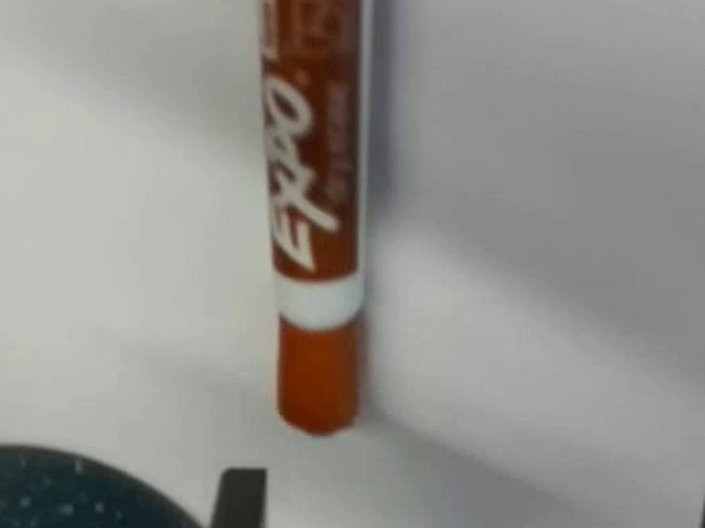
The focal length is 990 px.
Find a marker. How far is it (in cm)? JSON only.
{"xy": [316, 147], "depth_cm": 15.8}
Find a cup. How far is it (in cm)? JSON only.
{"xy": [34, 525], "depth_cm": 20.7}
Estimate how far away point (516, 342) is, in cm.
19.3
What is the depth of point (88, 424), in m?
0.22
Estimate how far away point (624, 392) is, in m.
0.20
